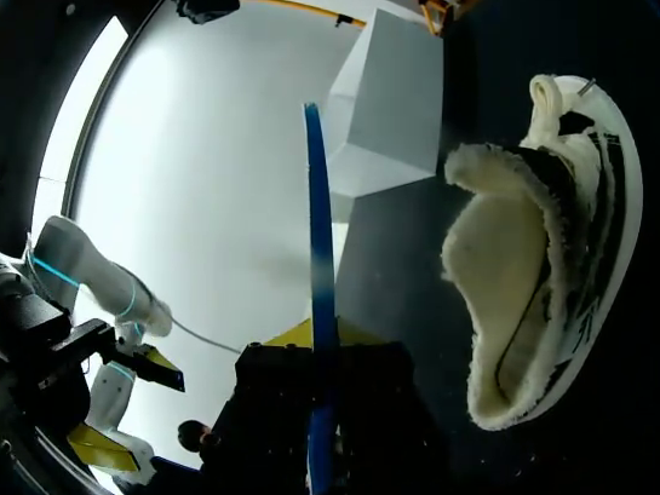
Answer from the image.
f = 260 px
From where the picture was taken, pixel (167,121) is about 1241 mm away.
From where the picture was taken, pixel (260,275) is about 1462 mm away.
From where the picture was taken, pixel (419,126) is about 327 mm away.
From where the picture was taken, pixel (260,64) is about 1313 mm away.
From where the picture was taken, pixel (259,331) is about 1486 mm away.
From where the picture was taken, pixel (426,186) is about 359 mm away.
